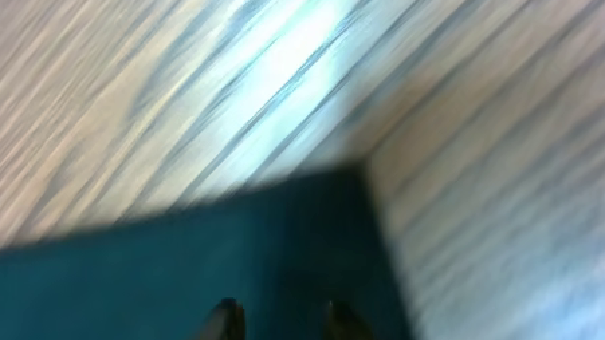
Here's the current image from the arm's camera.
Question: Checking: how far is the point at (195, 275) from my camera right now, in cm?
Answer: approximately 13.5 cm

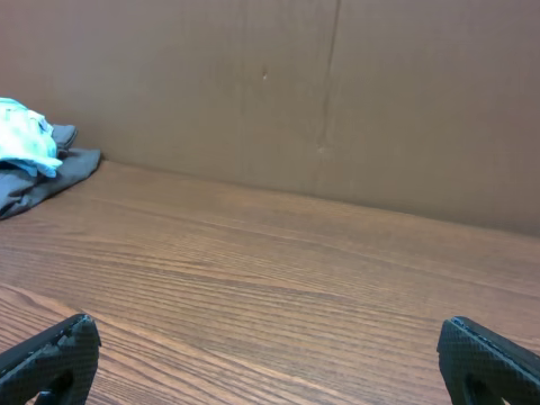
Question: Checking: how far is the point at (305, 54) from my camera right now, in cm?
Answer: approximately 54.4 cm

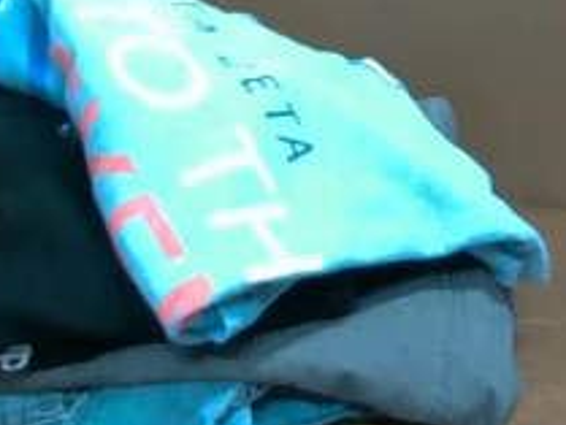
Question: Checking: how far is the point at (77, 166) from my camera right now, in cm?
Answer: approximately 36.4 cm

